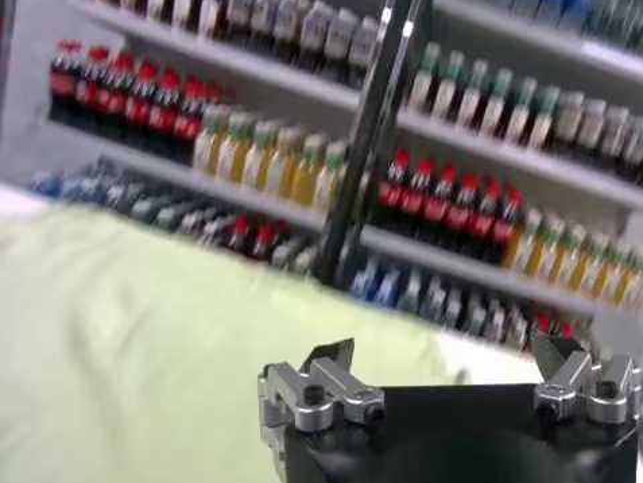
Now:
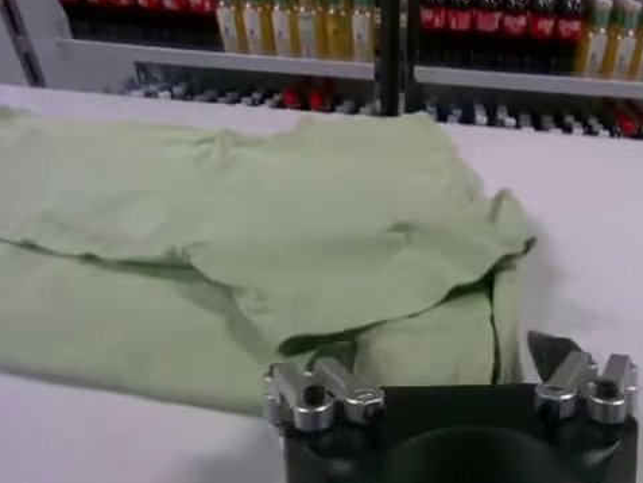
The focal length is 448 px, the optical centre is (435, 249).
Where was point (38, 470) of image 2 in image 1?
out of view
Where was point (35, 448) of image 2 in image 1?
out of view
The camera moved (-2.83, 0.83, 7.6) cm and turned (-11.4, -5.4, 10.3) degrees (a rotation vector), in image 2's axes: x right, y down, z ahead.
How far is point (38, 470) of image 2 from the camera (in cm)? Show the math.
In image 1: out of view, so can't triangulate
Estimated depth ≈ 17.8 cm
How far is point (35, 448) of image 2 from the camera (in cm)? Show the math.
In image 1: out of view, so can't triangulate
Estimated depth ≈ 18.6 cm
